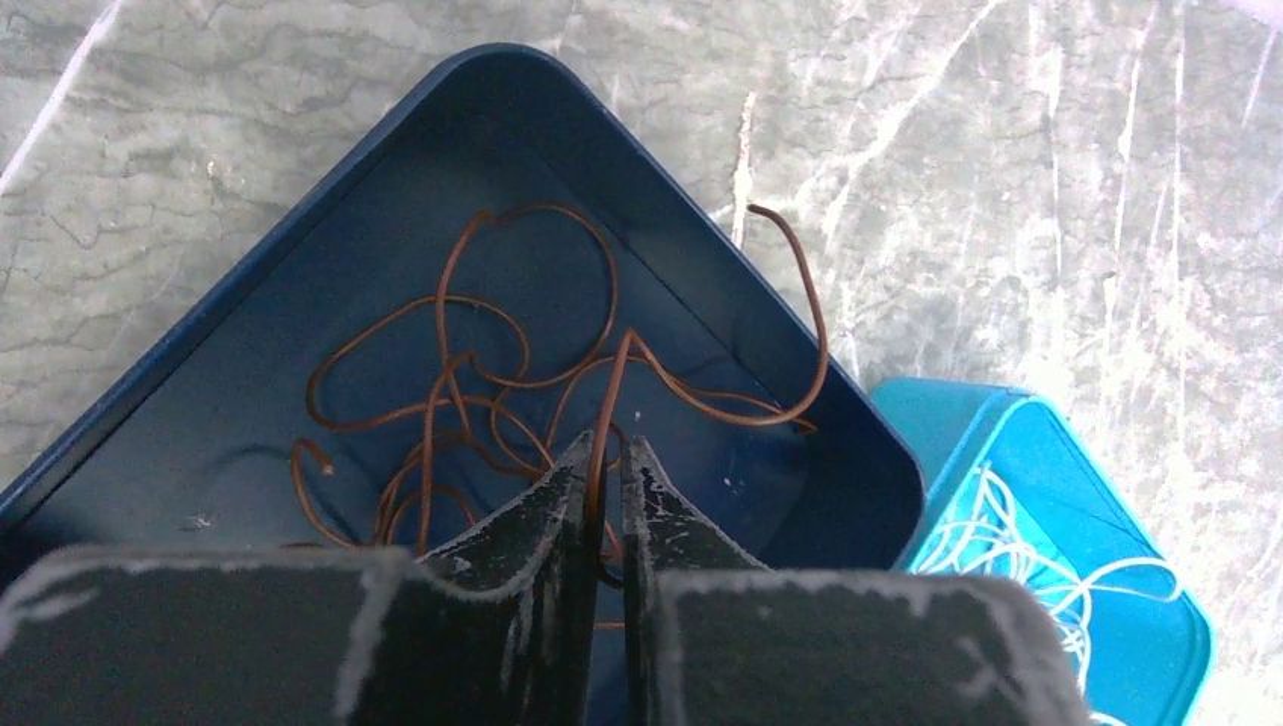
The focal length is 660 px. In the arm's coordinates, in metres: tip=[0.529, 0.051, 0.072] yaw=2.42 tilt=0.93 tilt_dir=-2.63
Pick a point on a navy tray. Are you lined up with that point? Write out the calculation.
Navy tray: at (162, 472)
Going straight down, the gripper lands at: (541, 417)
Offset right in the image ~ -0.099 m
Offset up in the image ~ -0.011 m
Image right, in the arm's axes = (cos(yaw), sin(yaw)) = (cos(2.42), sin(2.42)) = (-0.751, 0.661)
Image up, in the arm's axes = (-sin(yaw), cos(yaw)) = (-0.661, -0.751)
Move = offset right * image right + offset up * image up = -0.099 * (-0.751, 0.661) + (-0.011) * (-0.661, -0.751) = (0.082, -0.057) m
Target = tip + move = (0.529, 0.051) + (0.082, -0.057) = (0.611, -0.006) m
Distance to move = sqrt(0.082**2 + (-0.057)**2) = 0.100 m
Lined up (within 0.02 m)? 0.100 >= 0.02, so no
